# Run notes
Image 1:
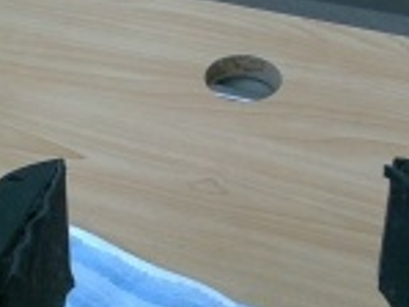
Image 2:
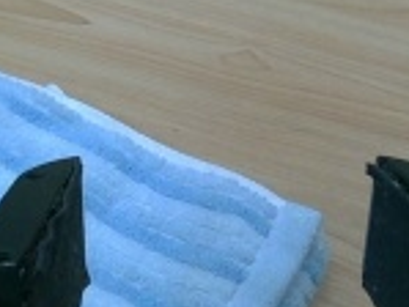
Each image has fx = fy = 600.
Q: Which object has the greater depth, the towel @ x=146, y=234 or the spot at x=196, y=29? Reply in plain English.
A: The spot at x=196, y=29 is the more distant one.
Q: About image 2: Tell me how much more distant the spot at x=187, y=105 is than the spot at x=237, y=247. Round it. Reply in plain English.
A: by 7 cm
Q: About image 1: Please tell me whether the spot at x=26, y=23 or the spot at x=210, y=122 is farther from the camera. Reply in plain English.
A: the spot at x=26, y=23
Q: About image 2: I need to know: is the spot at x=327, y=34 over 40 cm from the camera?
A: nope
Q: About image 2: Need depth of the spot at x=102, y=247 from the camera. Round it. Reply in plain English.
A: It's 18 cm away.
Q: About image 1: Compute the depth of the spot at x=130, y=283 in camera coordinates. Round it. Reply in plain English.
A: Depth: 26 cm.
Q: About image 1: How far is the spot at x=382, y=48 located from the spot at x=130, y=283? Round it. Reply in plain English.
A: Around 25 cm, point to point.
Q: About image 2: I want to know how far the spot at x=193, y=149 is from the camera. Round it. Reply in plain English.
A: The camera is 22 cm from the spot at x=193, y=149.
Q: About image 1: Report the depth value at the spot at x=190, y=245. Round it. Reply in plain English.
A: Looks like 29 cm.
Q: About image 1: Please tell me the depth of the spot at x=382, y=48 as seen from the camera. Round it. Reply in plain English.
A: Its depth is about 41 cm.
